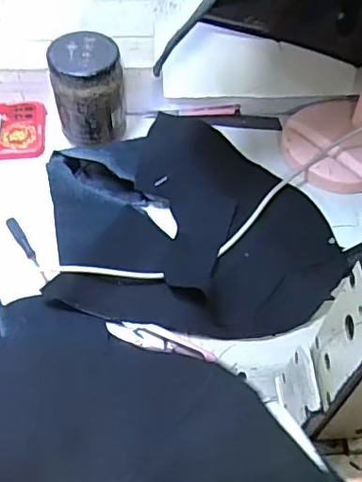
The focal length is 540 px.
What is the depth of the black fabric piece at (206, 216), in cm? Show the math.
Edges: (59, 257), (347, 257)
Real size: about 25.9 cm
Size in pixels = 347 - 59 = 288 px
Depth = focal length * real size / size in pixels = 540 * 25.9 / 288 = 48.6 cm
